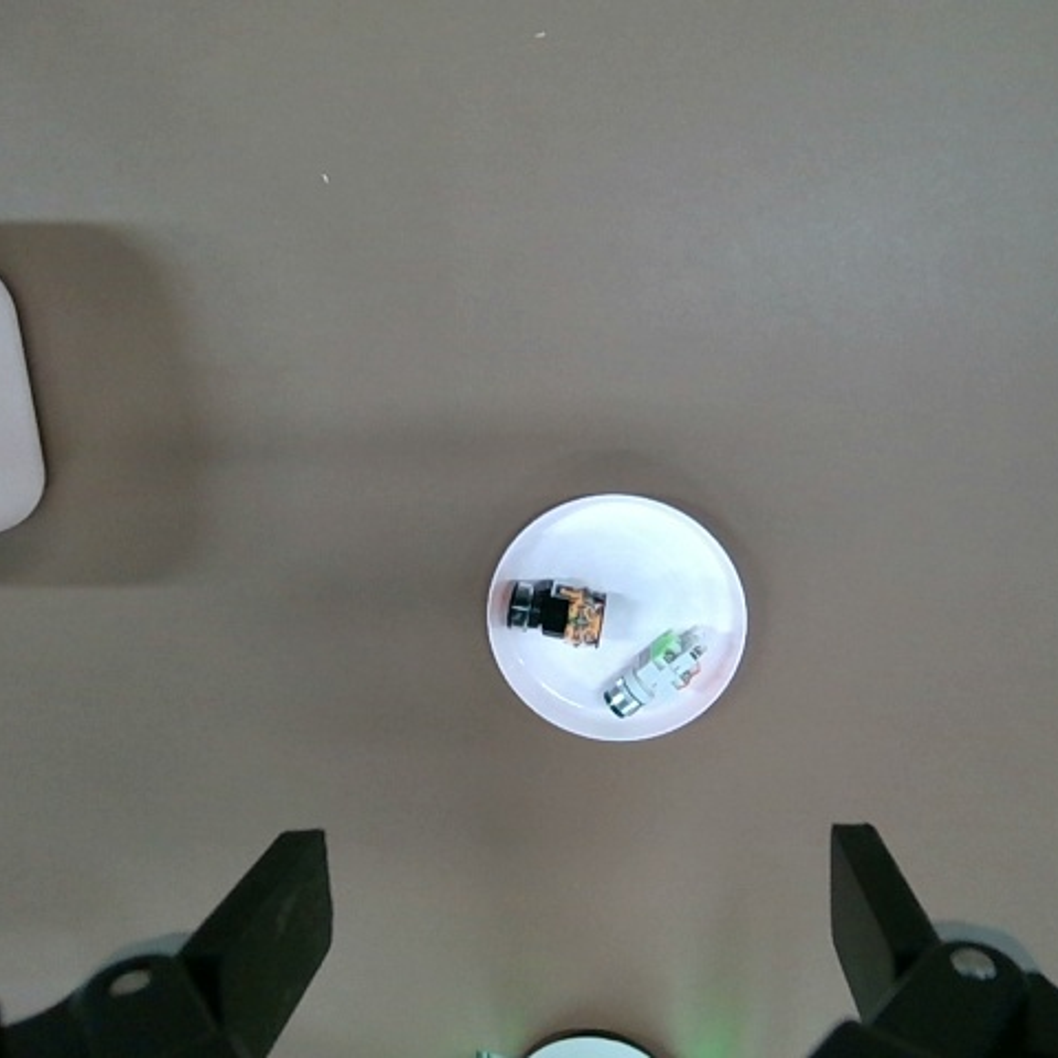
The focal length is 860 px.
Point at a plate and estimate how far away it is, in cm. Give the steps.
Pixel: (662, 571)
Endpoints: (488, 617), (746, 617)
Apparent size = 746 - 488 = 258 px
Real size ~ 18.4 cm
Depth = focal length * real size / apparent size = 860 * 18.4 / 258 = 61.3 cm
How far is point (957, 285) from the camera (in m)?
0.56
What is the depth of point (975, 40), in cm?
52.1
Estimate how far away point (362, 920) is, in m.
0.69
